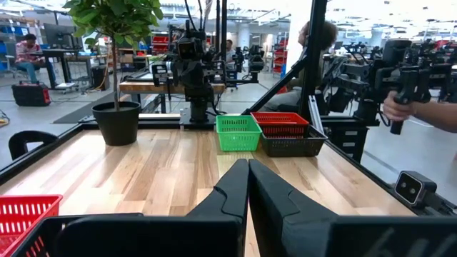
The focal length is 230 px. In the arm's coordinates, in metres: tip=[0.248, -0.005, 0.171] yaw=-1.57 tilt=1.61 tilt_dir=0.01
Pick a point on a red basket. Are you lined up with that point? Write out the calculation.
Red basket: pixel (24, 209)
Spot straight below the gripper: below the picture
Gap right in the picture ≈ -0.299 m
Gap up in the picture ≈ 0.173 m
Picture right, in the arm's axes = (cos(yaw), sin(yaw)) = (cos(-1.57), sin(-1.57)) = (0.001, -1.000)
Picture up, in the arm's axes = (-sin(yaw), cos(yaw)) = (1.000, 0.001)
Move = gap right · picture right + gap up · picture up = -0.299 · (0.001, -1.000) + 0.173 · (1.000, 0.001) = (0.173, 0.299) m
New position = tip + move = (0.248, -0.005) + (0.173, 0.299) = (0.421, 0.294) m
Length of the move = √(0.173² + 0.299²) = 0.345 m
Lined up (within 0.02 m)? 0.345 ≥ 0.02, so no
